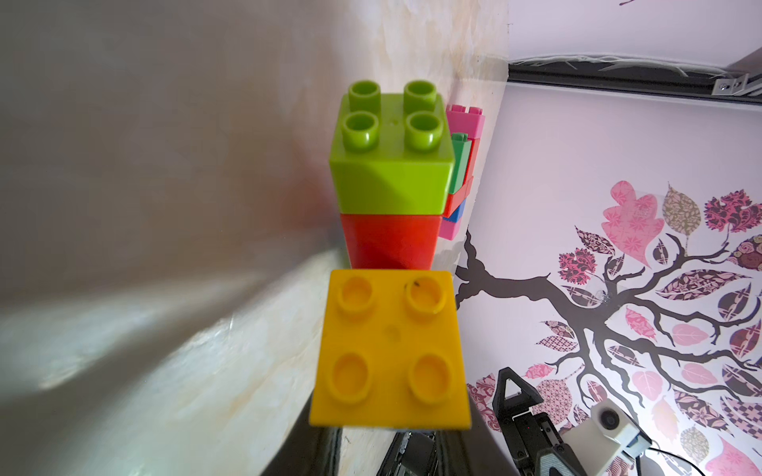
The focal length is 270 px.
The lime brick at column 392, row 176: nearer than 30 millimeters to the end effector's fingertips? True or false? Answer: false
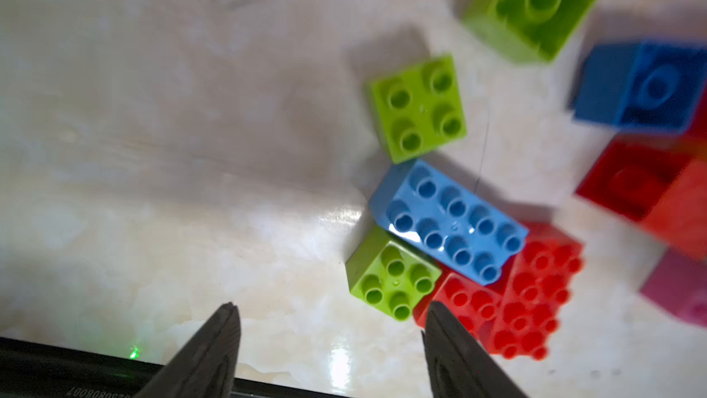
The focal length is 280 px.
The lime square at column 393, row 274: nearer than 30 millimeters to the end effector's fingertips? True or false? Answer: false
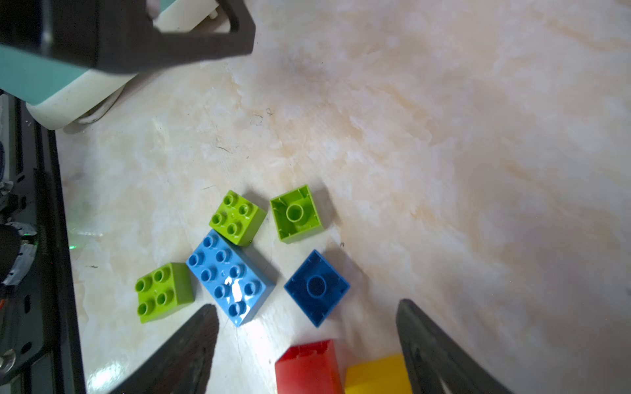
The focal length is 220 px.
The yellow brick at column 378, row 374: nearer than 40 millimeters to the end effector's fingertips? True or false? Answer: false
